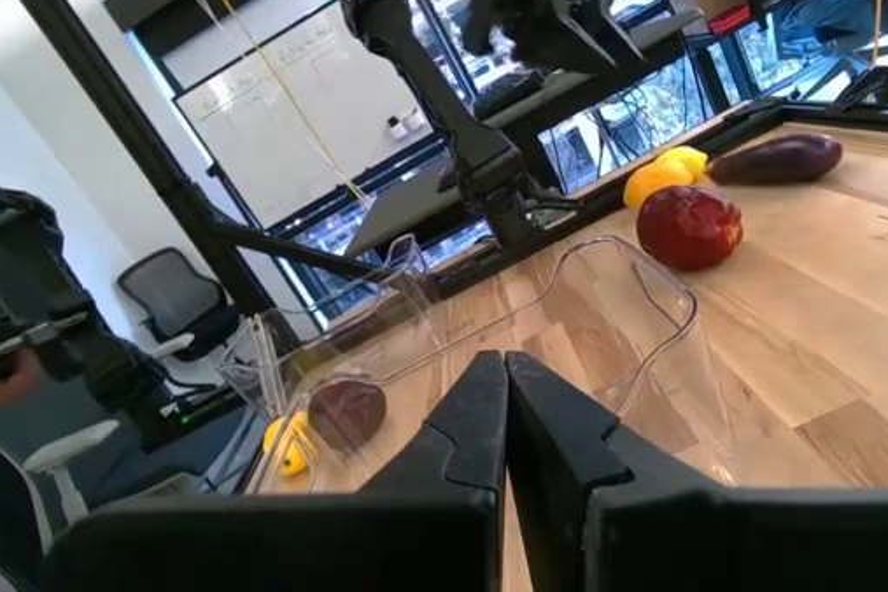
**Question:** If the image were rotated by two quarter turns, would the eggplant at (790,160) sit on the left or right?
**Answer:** left

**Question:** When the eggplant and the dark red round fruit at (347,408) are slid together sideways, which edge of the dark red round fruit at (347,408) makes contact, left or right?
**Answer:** right

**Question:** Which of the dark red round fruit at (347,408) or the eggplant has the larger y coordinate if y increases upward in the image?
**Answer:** the eggplant

